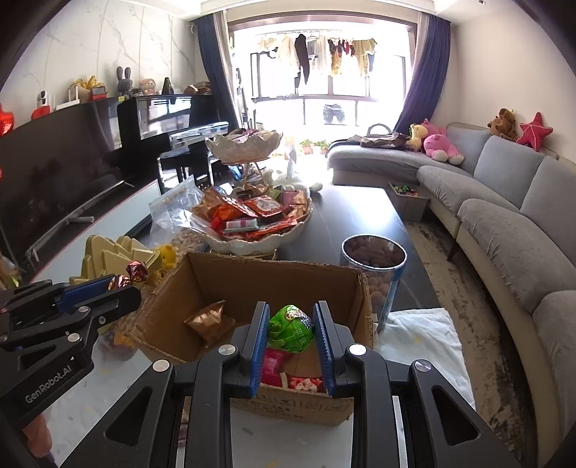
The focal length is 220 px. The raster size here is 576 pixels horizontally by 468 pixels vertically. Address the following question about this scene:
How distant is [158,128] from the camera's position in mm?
1429

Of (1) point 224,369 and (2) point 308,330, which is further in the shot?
(2) point 308,330

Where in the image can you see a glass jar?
(372, 266)

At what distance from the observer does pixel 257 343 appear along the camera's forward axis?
0.081 metres

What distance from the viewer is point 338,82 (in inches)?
118.31

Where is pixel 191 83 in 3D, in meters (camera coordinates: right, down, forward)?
(-1.273, -2.099, 2.038)

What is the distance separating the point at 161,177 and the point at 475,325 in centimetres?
214.9

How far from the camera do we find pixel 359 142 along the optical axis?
1.814 metres

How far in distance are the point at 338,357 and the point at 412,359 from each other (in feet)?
0.993

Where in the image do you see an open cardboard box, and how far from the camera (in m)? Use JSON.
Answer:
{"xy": [251, 277], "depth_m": 0.276}

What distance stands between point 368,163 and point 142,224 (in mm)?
1754

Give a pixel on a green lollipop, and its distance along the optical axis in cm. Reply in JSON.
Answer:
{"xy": [291, 329], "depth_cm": 10.0}

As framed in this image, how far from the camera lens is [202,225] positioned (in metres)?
0.450

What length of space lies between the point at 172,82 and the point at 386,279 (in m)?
2.790

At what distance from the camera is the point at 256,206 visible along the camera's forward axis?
0.501 metres

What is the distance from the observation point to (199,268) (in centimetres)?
28.9

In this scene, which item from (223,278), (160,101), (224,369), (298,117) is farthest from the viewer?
(298,117)

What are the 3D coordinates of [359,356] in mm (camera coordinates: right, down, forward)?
(25, 39, 71)

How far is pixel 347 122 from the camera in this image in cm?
348.1

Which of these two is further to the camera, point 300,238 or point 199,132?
point 199,132
